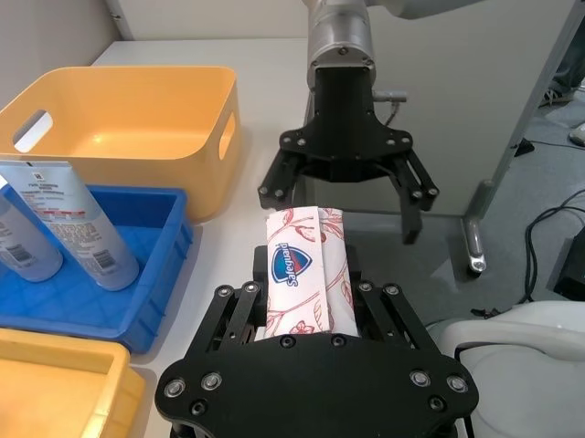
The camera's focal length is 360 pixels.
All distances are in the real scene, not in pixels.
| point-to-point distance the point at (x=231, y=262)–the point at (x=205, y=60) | 20 in |
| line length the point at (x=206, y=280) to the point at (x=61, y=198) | 7 in |
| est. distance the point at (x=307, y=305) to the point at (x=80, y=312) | 14 in |
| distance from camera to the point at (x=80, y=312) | 16 in |
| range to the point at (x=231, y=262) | 17 in |
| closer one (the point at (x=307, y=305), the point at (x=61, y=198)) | The point at (x=307, y=305) |
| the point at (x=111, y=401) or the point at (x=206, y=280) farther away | The point at (x=206, y=280) |
